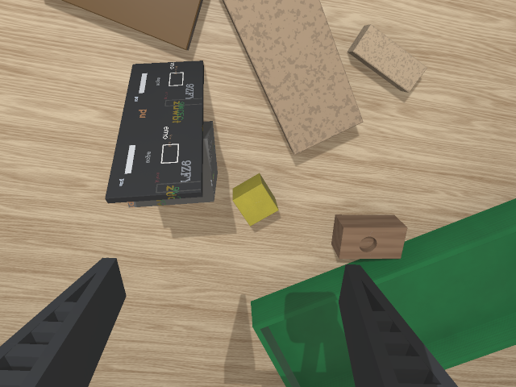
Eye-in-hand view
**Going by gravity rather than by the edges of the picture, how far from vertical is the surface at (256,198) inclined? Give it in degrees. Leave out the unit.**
90

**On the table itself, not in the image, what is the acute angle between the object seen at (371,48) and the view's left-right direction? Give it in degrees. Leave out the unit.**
32

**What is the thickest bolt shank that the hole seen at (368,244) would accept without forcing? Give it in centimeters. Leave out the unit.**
2

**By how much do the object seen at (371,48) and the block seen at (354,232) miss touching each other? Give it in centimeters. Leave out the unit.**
14

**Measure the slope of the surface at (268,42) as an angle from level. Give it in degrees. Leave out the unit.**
0

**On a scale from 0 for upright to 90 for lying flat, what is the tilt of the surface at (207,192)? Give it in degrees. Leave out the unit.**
90

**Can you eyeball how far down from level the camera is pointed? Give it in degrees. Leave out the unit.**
68

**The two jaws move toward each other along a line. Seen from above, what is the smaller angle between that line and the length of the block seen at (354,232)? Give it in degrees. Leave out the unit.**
1

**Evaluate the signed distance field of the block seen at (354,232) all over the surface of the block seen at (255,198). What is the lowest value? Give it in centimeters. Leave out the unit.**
7

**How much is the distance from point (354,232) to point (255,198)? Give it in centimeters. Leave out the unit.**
11

